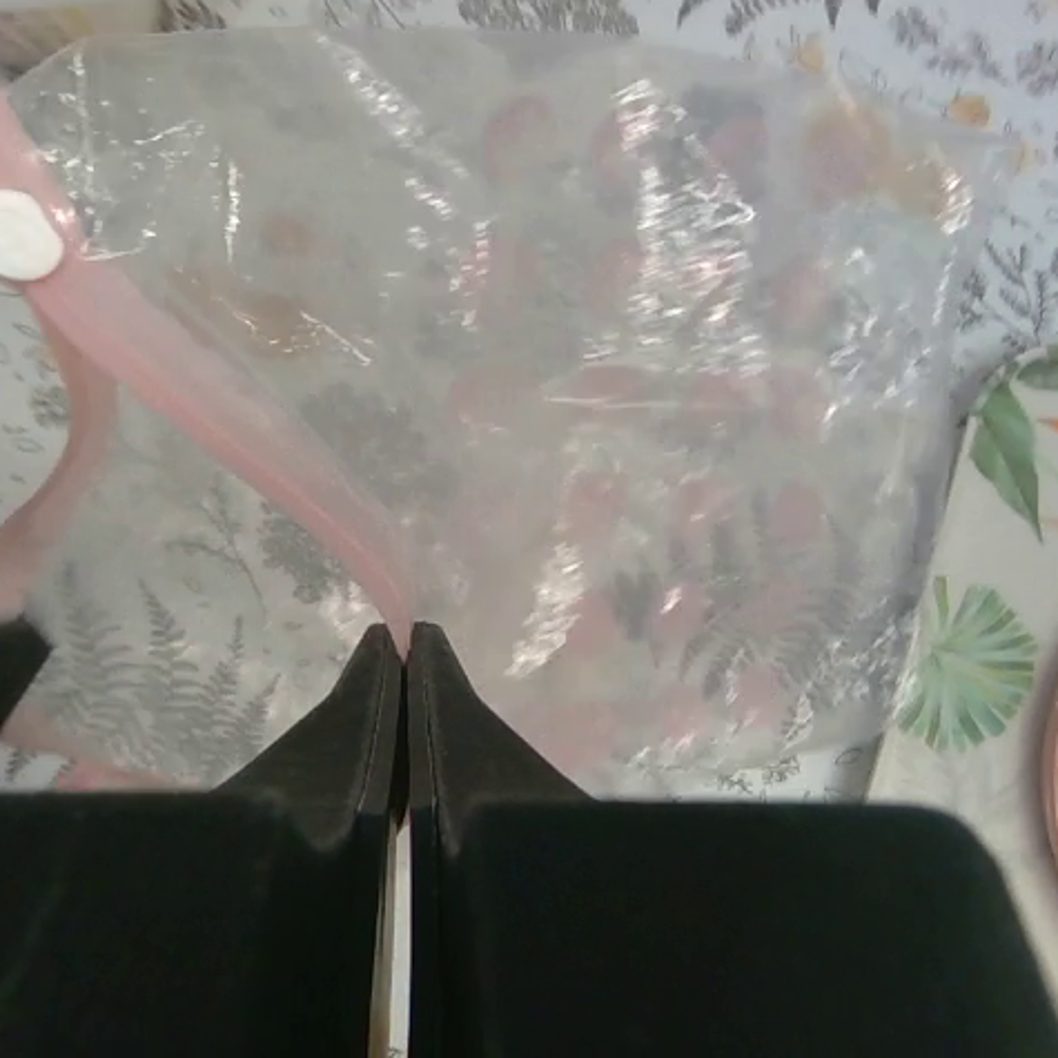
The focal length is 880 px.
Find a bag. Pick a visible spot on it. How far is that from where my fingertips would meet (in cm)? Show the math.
Where the fingertips would meet: pixel (406, 646), depth ≈ 14.9 cm
Bag: pixel (526, 339), depth ≈ 35.9 cm
Ahead = object depth - fingertip depth = 35.9 - 14.9 = 21.0 cm
Right of the fingertips ≈ 4.7 cm
Down from the fingertips ≈ -9.9 cm
Distance = √(ahead² + right² + down²) = √(21.0² + 4.7² + (-9.9)²) = 23.7 cm
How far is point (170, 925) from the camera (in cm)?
3.1
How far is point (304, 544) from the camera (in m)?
0.358
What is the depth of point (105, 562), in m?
0.355
